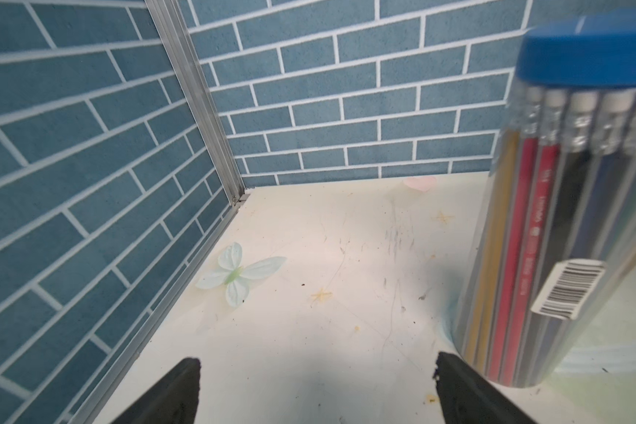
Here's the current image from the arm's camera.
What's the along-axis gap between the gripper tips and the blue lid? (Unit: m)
0.027m
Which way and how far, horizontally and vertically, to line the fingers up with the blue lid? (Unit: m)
Right 0.086m, up 0.095m
